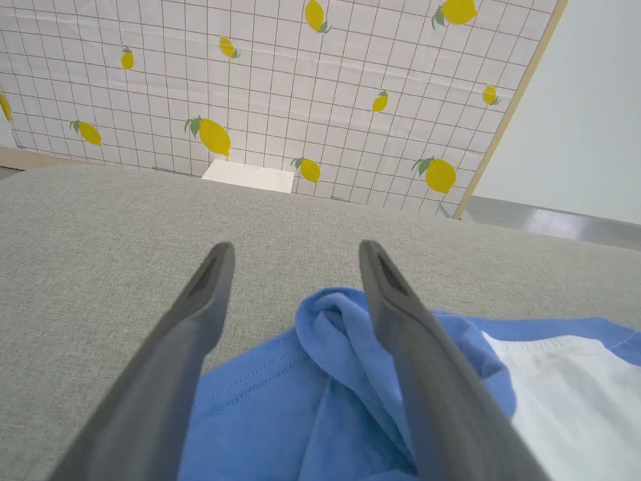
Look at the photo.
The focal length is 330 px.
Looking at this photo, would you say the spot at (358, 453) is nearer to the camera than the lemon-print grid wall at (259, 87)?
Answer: Yes.
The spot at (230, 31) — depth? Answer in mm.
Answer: Around 674 mm.
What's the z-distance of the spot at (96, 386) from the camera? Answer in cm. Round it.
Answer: It's 16 cm away.
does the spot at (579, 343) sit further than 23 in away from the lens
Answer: No.
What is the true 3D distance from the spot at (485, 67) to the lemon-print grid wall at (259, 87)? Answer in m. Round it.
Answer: Looks like 0.50 m.
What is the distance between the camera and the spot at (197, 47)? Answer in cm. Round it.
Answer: 69 cm or so.
